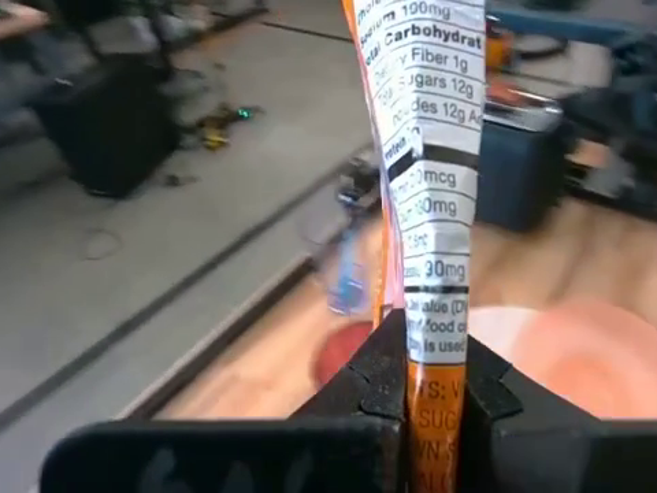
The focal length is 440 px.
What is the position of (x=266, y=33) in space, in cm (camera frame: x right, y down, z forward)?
(-59.9, -209.4, 444.8)

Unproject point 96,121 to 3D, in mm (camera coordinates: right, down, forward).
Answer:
(-1172, -638, 2384)

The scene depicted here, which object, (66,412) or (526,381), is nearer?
(526,381)

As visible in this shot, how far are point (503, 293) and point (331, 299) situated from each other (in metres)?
0.24

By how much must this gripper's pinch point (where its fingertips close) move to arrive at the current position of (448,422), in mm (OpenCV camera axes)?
(-3, 7, -40)

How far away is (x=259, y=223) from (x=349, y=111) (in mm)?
1199

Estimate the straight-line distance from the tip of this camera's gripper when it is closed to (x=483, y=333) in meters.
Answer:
0.50

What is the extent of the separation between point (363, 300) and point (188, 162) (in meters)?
2.46

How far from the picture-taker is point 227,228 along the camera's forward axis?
229.0 centimetres

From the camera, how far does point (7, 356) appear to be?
1898 millimetres

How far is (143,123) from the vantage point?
268.0 centimetres

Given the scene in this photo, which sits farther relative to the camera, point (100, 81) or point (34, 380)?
point (100, 81)

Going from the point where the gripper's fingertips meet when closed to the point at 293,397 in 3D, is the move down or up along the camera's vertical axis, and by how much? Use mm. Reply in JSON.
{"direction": "down", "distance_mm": 165}

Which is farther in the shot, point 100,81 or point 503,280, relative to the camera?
point 100,81

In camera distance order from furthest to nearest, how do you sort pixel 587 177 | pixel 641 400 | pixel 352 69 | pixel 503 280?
1. pixel 352 69
2. pixel 587 177
3. pixel 503 280
4. pixel 641 400

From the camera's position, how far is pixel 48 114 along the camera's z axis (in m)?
2.33

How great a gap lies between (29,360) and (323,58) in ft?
9.97

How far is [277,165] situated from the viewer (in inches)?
104.97

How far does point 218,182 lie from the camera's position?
2.60m

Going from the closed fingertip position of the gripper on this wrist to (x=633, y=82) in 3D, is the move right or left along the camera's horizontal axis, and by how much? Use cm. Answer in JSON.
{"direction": "right", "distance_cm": 32.2}

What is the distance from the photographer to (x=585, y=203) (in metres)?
0.71

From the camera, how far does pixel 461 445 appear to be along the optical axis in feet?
0.22

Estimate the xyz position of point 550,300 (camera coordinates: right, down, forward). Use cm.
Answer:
(30.8, 7.5, 58.4)

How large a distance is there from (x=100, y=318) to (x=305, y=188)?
1147 mm

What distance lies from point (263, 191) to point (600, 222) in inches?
78.43

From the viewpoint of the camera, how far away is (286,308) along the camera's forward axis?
2.140ft

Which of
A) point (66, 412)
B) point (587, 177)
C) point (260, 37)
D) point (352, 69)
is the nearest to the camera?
point (587, 177)
